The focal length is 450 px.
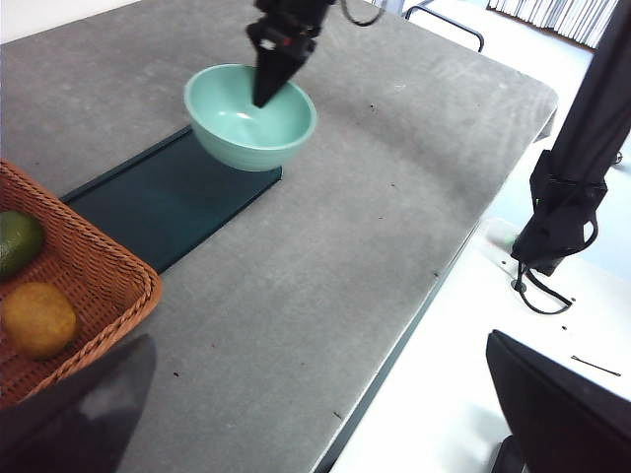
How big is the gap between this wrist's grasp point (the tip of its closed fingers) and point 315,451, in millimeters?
323

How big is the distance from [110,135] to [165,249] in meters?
0.23

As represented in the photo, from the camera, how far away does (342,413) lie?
42.7 cm

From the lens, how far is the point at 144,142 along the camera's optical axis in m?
0.63

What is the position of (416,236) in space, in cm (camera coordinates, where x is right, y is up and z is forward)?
(12.4, 0.0, 59.3)

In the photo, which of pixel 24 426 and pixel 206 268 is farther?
pixel 206 268

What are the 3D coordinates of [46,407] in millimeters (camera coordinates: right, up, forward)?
(-52, -32, 84)

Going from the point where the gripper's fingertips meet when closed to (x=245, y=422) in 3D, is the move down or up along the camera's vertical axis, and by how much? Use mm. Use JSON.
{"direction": "down", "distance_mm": 139}

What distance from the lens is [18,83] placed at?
67.0 centimetres

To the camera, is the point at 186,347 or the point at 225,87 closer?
the point at 186,347

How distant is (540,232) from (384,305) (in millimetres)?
210

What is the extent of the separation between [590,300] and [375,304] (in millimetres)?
276

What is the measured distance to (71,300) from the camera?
451mm

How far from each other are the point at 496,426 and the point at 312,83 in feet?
2.00

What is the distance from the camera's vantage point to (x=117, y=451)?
0.343ft

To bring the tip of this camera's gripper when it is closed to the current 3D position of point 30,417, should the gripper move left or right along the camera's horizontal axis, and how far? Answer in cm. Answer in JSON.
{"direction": "left", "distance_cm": 5.4}

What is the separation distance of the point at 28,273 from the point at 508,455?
49.9 cm

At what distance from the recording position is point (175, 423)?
400 mm

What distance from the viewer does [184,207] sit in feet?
1.83

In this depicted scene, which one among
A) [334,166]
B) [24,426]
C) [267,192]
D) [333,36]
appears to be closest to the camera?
[24,426]

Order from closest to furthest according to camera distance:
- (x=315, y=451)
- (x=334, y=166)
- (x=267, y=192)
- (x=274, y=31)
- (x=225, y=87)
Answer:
(x=315, y=451) < (x=274, y=31) < (x=225, y=87) < (x=267, y=192) < (x=334, y=166)

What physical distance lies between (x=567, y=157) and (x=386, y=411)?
0.33 meters

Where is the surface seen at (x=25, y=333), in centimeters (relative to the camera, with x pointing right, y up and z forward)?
(-25.2, -8.2, 38.0)

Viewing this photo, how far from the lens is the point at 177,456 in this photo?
38.3 cm

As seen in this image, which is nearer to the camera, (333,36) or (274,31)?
(274,31)

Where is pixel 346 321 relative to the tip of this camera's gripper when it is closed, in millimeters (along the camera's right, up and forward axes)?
(25, -64, 369)

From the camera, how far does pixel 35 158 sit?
578 mm
